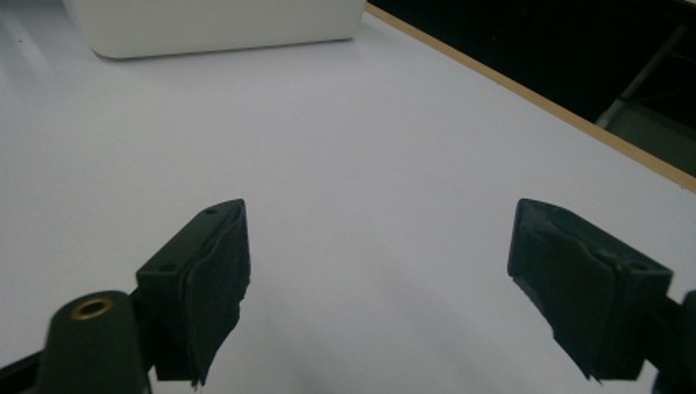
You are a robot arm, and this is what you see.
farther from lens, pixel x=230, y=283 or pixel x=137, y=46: pixel x=137, y=46
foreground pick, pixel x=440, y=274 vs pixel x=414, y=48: pixel x=440, y=274
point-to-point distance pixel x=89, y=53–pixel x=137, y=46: 3.9 cm
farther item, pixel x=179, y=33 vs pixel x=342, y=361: pixel x=179, y=33
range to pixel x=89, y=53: 27.4 cm
